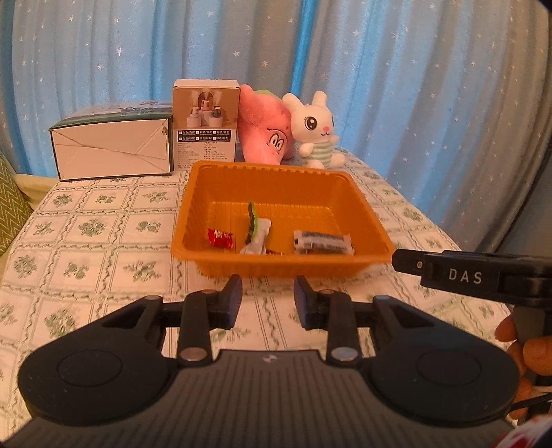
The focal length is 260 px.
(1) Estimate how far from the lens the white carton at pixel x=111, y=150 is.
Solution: 43.9 cm
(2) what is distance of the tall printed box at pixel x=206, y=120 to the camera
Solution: 48.2 cm
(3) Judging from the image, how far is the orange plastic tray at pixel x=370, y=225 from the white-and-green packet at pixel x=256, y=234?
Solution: 16.5 cm
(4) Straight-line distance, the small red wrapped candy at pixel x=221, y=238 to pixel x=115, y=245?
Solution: 16.2 cm
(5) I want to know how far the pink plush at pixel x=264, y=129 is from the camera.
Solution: 53.7 cm
